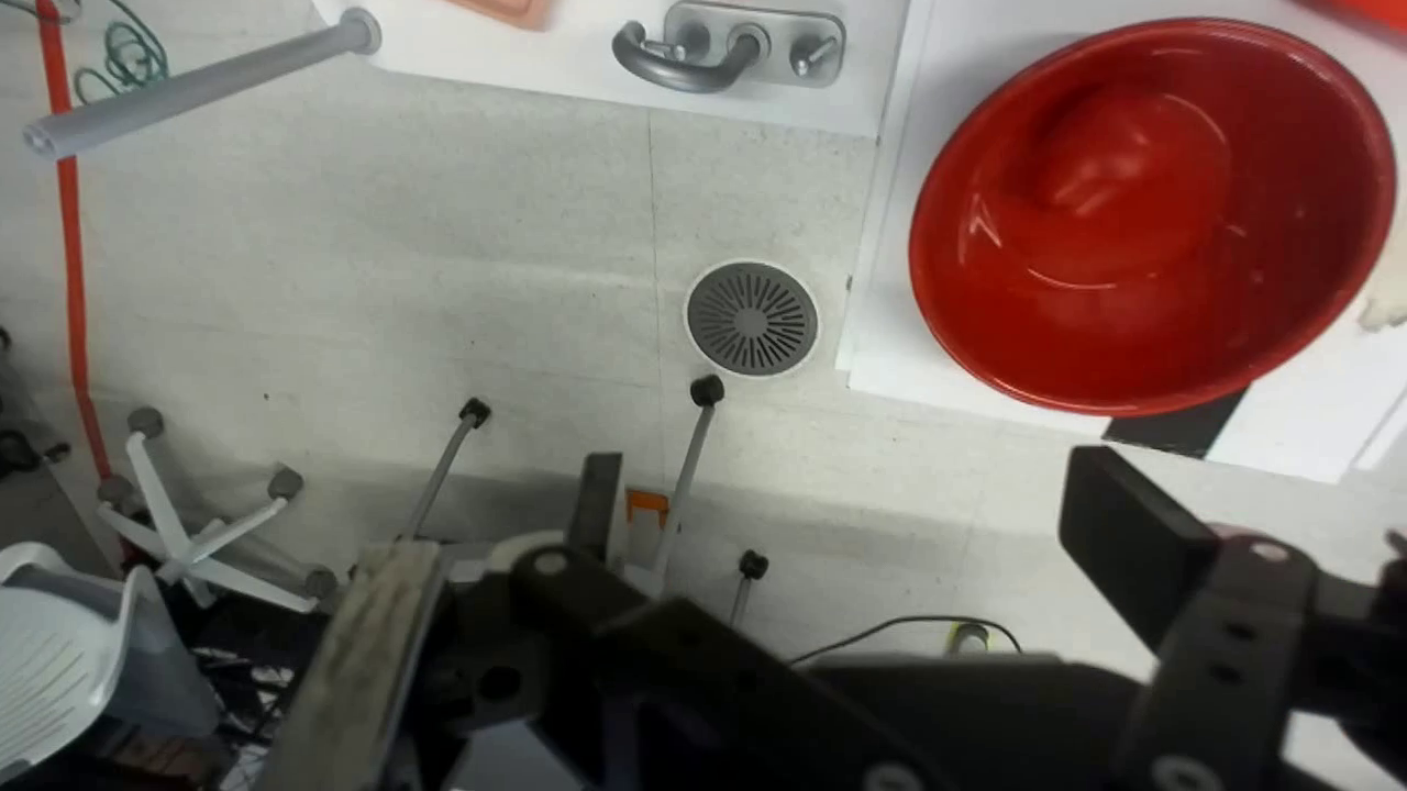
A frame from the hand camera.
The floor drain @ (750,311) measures 23.6 cm across.
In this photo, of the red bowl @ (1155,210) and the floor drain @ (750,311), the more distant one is the floor drain.
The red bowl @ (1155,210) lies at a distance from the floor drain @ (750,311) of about 109.3 cm.
